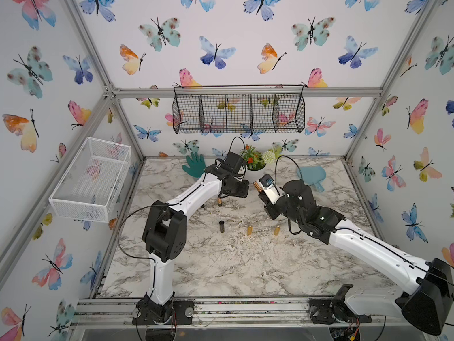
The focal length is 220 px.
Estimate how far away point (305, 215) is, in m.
0.565
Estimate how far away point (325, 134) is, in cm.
116.5
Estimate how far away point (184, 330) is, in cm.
73.2
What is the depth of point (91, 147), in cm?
78.0
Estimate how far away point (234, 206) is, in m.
1.033
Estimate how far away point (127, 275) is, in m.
0.835
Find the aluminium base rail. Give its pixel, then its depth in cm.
(89, 312), 76.3 cm
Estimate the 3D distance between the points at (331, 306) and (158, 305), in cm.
57.2
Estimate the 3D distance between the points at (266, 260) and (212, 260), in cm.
21.9
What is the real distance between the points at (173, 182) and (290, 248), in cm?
65.6
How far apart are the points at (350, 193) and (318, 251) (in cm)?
37.6
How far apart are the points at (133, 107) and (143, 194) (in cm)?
42.1
